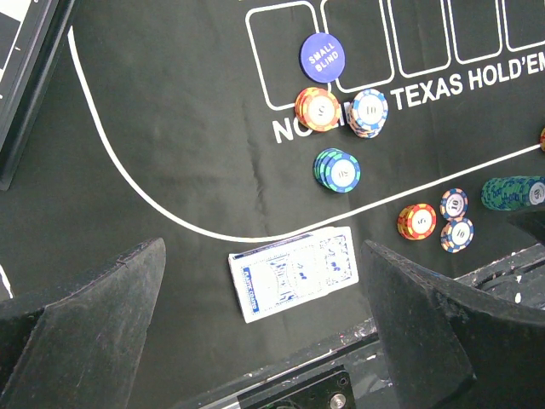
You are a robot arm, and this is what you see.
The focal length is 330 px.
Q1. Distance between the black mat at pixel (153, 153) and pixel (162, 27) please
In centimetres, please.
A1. approx. 10.9 centimetres

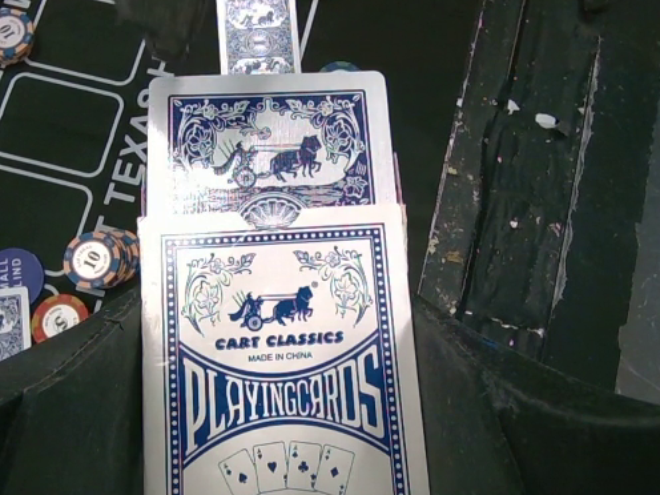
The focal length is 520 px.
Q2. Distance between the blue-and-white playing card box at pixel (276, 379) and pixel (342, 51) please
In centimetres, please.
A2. approx. 35.9 centimetres

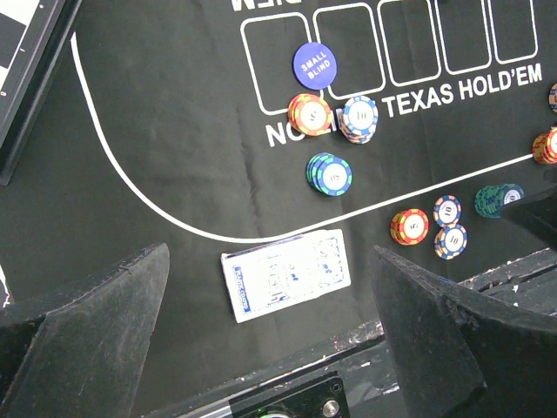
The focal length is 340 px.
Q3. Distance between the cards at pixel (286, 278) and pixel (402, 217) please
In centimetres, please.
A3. approx. 15.1 centimetres

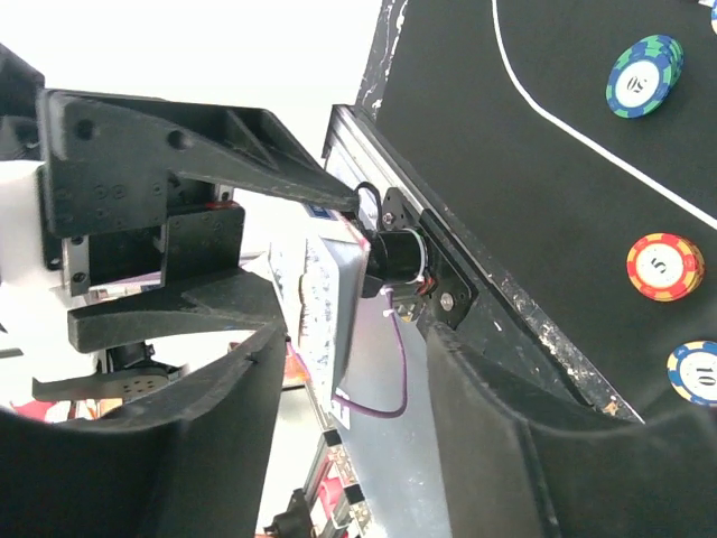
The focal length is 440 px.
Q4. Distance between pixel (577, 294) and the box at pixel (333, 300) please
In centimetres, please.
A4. approx. 25.1 centimetres

